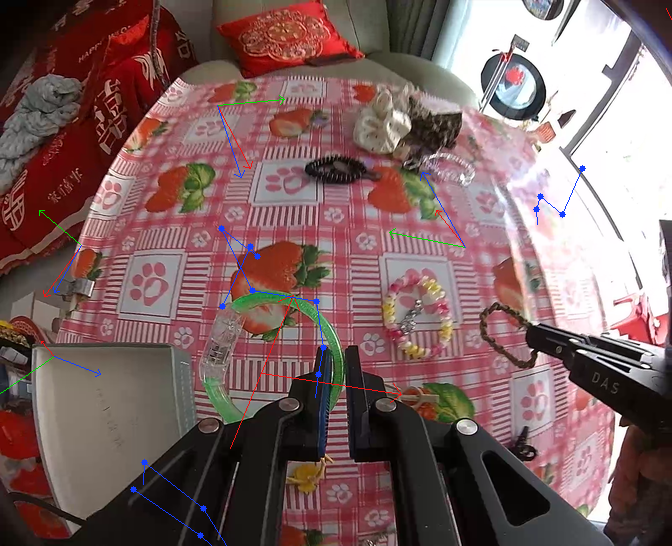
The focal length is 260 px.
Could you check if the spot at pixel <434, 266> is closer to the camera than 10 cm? No
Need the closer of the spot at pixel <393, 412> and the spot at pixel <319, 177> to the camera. The spot at pixel <393, 412>
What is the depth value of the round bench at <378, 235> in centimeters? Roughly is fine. 24 cm
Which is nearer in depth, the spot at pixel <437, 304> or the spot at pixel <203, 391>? The spot at pixel <203, 391>
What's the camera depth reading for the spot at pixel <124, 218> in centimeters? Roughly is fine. 22 cm
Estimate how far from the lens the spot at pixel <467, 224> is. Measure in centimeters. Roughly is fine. 26 cm
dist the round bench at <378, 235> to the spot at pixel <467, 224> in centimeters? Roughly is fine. 11 cm
